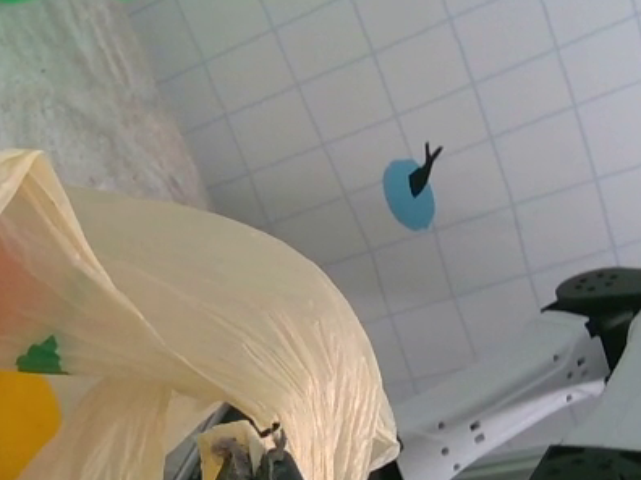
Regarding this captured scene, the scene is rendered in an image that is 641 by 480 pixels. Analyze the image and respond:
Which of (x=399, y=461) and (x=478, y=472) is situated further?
(x=478, y=472)

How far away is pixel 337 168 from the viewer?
2.384 ft

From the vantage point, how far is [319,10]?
0.675 meters

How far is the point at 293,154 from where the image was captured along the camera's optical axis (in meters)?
0.728

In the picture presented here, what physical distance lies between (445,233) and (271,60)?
27.2 centimetres

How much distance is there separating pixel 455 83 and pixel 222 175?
0.906ft

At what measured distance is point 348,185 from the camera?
730 mm

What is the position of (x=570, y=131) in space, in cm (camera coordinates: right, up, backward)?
(25.0, 10.9, -67.7)

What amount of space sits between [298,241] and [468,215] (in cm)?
19.4

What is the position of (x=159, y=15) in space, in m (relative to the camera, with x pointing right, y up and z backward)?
(-0.180, 0.251, -0.701)

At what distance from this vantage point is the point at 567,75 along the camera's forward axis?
2.166 ft

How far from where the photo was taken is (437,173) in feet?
2.333

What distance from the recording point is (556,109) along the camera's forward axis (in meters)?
0.672

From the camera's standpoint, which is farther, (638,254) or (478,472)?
(478,472)

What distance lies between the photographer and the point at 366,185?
727 mm

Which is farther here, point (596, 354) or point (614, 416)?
point (596, 354)

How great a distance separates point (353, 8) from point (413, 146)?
156 millimetres
